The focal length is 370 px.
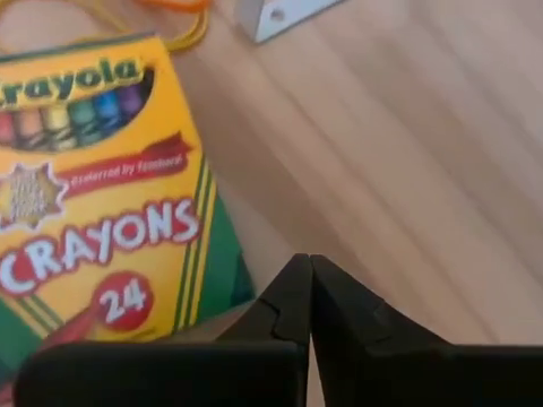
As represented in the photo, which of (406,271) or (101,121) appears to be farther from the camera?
(406,271)

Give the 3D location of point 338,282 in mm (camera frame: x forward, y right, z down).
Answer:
(85, 16, 18)

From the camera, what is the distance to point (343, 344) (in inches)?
2.69

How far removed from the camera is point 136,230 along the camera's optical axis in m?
0.11

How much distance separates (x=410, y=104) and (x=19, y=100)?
157mm

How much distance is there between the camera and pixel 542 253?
0.544 ft

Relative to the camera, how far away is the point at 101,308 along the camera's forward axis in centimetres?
9.9

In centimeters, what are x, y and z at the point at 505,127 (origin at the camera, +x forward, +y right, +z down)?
(18.3, 11.9, -3.9)

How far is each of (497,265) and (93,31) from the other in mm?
202

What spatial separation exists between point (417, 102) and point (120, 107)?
0.443ft

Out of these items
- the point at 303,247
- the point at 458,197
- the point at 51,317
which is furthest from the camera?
the point at 458,197

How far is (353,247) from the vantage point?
0.15 metres

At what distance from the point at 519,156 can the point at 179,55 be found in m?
0.17

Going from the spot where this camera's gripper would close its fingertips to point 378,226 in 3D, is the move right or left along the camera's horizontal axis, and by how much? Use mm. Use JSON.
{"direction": "right", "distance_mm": 32}

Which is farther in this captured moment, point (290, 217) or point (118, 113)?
point (290, 217)

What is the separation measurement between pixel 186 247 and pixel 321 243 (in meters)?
0.06

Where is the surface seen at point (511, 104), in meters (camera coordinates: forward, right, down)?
(0.189, 0.127, -0.052)

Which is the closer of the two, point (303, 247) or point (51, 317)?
point (51, 317)

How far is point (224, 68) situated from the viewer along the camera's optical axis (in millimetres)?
162

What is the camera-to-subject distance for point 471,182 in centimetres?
16.9

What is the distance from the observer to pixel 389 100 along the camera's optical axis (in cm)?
17.4

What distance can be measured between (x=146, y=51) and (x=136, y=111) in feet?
0.07

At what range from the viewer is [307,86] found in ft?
0.55

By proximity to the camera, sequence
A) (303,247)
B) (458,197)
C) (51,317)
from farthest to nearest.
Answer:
(458,197)
(303,247)
(51,317)

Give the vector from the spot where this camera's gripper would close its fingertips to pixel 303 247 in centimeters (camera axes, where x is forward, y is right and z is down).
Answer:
(3.7, 0.0, -0.2)

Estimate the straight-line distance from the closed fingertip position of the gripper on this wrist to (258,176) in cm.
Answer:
5.5

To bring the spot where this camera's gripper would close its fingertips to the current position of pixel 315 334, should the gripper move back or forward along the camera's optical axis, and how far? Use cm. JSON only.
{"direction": "back", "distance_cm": 1.9}
